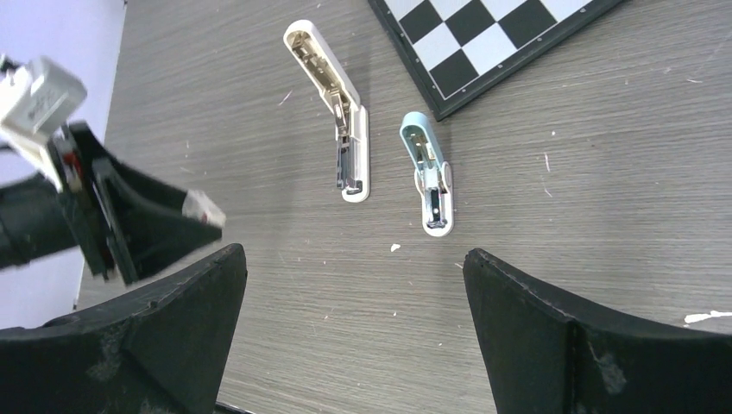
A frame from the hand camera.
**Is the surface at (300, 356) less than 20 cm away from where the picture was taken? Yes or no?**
No.

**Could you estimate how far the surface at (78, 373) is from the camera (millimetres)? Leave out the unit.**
61

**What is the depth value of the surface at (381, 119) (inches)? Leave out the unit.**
15.5

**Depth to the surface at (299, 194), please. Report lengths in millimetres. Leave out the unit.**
430

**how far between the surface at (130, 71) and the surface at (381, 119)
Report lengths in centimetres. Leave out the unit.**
53.4

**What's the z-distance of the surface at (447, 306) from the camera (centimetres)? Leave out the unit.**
32.9

